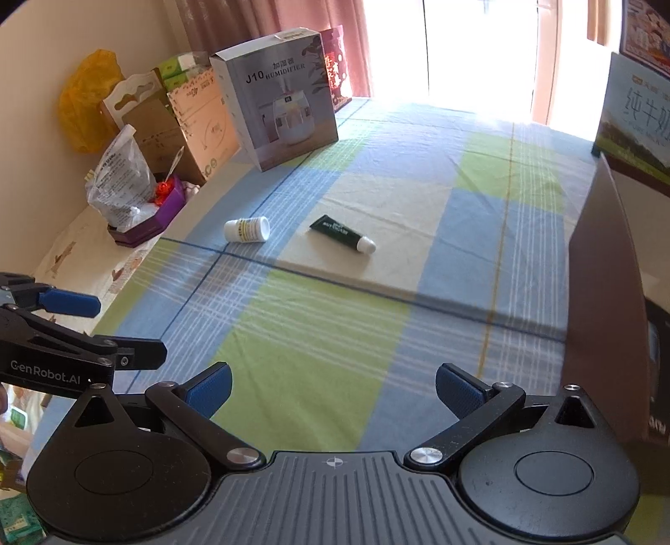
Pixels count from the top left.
Is the white humidifier carton near (281,96) more in the foreground than the spot at pixel (325,264)? Answer in JSON.
Answer:
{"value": false}
What distance separates the white humidifier carton near (281,96) from the spot at pixel (292,488), in metres? Answer in JSON.
Answer:
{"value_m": 0.404}
Distance of the brown cardboard box near (603,302) from the lens, in metres? Answer in JSON.
Answer:
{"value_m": 0.144}
